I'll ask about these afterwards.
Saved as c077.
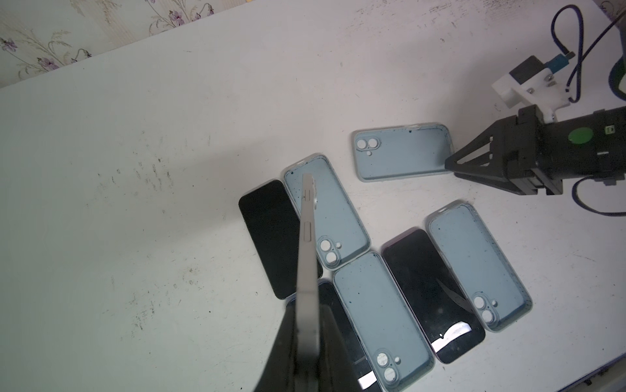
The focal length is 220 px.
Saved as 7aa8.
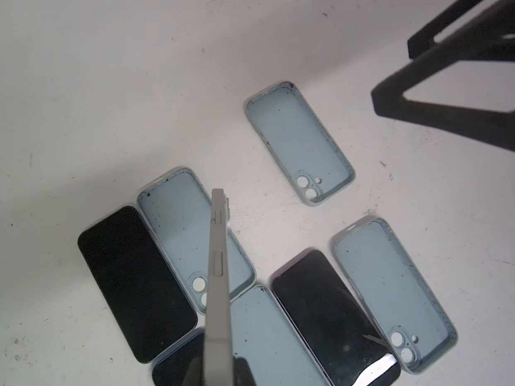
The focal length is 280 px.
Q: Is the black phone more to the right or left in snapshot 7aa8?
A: left
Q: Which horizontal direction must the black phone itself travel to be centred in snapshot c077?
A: left
